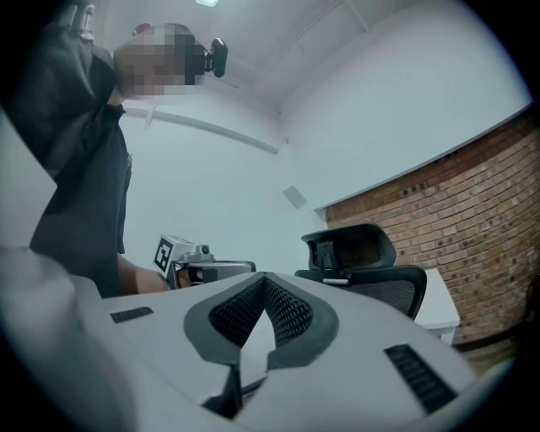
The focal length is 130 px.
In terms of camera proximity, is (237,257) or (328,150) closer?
(237,257)

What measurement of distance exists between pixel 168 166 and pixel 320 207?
128.4 centimetres

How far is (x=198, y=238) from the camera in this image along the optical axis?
74.6cm

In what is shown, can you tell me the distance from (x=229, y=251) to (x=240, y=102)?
1.68 m

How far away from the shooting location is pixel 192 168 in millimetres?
834

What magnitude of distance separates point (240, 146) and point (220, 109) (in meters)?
0.50

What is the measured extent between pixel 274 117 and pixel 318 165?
1.03 m

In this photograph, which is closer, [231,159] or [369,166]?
[369,166]

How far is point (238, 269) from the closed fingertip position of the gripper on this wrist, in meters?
0.10

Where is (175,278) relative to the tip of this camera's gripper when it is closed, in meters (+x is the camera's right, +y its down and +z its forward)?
(-0.149, 0.058, 0.064)

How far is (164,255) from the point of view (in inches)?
7.39

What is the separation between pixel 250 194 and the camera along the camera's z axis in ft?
3.44

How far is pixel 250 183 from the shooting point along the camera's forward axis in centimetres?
108.1

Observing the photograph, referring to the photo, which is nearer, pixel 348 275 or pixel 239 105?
pixel 348 275

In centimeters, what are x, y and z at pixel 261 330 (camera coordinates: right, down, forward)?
(-5.1, 84.5, 72.0)

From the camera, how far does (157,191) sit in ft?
2.17

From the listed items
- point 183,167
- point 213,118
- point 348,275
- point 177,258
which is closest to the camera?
point 177,258

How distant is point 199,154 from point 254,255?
89.5 cm

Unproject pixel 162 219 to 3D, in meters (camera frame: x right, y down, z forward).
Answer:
(-0.652, 0.044, 0.646)

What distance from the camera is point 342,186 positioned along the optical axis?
98.2 cm

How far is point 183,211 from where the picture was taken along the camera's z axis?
735 mm

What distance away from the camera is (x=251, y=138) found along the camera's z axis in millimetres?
1199

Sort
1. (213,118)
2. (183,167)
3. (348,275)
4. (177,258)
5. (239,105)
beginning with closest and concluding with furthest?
1. (177,258)
2. (348,275)
3. (183,167)
4. (213,118)
5. (239,105)

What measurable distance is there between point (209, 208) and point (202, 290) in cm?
85.8

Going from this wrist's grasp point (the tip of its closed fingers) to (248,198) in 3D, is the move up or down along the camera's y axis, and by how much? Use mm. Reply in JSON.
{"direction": "up", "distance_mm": 167}

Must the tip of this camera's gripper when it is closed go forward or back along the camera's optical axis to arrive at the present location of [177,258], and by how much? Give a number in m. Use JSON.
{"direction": "forward", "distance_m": 0.081}

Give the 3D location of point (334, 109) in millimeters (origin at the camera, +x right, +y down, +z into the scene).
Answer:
(676, -1068, 1016)
